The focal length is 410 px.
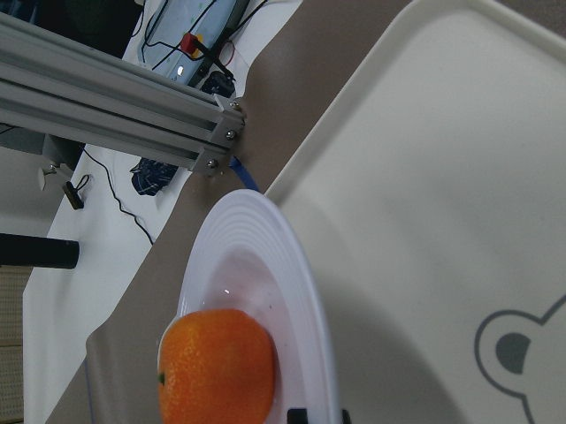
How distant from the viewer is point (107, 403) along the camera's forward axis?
48.1 cm

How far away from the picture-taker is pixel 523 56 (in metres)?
0.193

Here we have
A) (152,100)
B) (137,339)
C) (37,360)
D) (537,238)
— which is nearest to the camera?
(537,238)

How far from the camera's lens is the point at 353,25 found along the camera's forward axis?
279 millimetres

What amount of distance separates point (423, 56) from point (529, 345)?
0.159 m

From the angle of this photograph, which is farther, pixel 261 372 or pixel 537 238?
pixel 261 372

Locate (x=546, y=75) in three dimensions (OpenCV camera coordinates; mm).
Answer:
(118, -61, 184)

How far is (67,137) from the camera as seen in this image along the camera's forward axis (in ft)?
0.994

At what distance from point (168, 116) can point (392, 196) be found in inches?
7.69

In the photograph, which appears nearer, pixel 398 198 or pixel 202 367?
pixel 202 367

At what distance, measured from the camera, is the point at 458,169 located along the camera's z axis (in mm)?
208

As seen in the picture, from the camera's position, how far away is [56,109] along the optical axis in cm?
28.6

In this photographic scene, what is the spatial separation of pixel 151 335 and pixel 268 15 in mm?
441

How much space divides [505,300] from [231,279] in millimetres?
139

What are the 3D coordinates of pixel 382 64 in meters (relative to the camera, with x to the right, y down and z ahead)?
(0.060, -0.090, 0.251)

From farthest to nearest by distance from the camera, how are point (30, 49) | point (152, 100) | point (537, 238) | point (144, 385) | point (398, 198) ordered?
point (144, 385) → point (152, 100) → point (30, 49) → point (398, 198) → point (537, 238)

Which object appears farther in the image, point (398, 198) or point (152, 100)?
point (152, 100)

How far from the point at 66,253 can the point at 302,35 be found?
2.994ft

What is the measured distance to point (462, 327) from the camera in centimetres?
19.4

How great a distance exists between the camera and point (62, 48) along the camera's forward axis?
0.892 feet

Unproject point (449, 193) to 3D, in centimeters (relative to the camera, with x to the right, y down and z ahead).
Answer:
(8.5, -0.9, 21.0)

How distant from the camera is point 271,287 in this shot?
0.199 m

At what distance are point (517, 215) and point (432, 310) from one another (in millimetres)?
62
